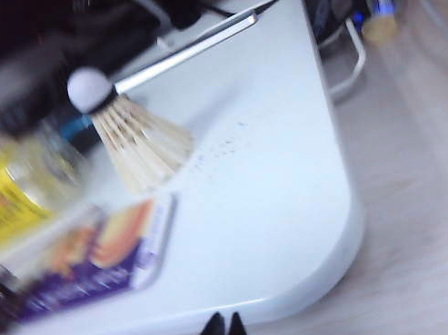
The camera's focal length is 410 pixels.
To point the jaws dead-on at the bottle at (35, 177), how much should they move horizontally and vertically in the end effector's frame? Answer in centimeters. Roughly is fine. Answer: Go 17 centimeters left and 10 centimeters down.
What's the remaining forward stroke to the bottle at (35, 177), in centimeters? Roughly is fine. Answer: Close to 19 centimeters.
